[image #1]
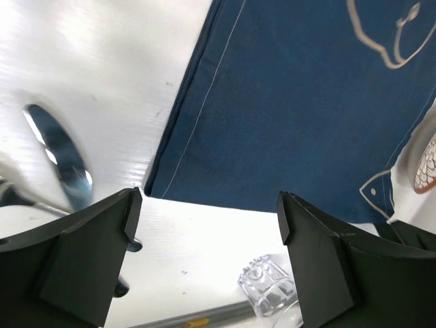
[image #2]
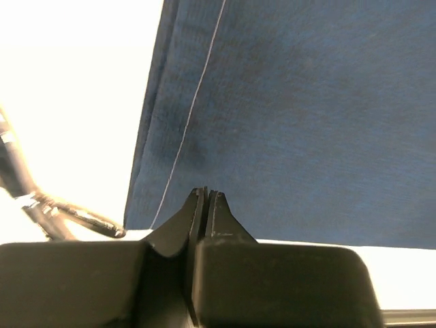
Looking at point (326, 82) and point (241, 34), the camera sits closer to point (241, 34).
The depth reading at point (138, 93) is 133 millimeters.
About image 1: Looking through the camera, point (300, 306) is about 116 millimeters away.
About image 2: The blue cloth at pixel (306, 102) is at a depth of 152 millimeters.
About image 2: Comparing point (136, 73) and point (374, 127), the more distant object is point (374, 127).
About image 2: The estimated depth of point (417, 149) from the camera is 194 millimeters.
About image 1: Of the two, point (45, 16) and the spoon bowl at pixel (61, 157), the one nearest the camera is point (45, 16).
